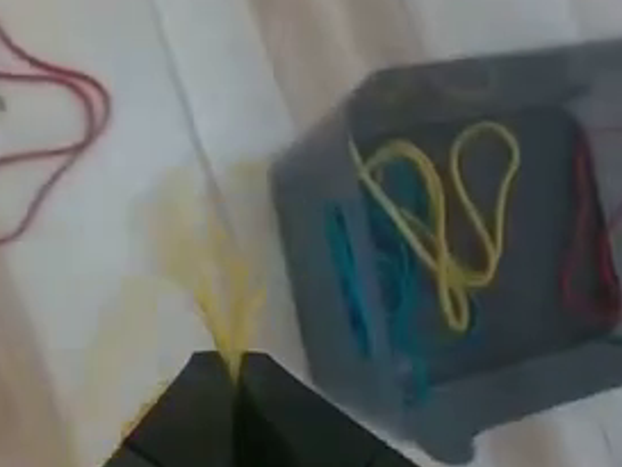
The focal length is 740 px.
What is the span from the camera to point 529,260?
1.272 ft

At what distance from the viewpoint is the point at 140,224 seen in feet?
0.998

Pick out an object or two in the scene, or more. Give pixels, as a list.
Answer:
- yellow band [203, 276]

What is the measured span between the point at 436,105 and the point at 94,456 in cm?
21.3

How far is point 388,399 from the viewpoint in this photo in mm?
304

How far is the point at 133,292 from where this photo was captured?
299 millimetres

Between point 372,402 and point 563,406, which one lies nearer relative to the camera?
point 372,402

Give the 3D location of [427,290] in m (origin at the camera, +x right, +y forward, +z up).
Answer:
(0.051, 0.359, -0.027)

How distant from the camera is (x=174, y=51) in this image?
12.59 inches

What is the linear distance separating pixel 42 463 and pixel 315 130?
17.9 centimetres

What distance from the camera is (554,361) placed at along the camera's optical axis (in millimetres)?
387

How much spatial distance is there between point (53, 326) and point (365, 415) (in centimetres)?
13.3

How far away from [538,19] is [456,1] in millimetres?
49

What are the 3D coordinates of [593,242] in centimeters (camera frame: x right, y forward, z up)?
(13.8, 40.6, -0.5)

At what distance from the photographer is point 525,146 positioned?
0.394 metres

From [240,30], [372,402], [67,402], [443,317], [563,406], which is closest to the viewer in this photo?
[67,402]

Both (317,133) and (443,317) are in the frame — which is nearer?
(317,133)

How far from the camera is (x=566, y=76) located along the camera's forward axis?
332 mm
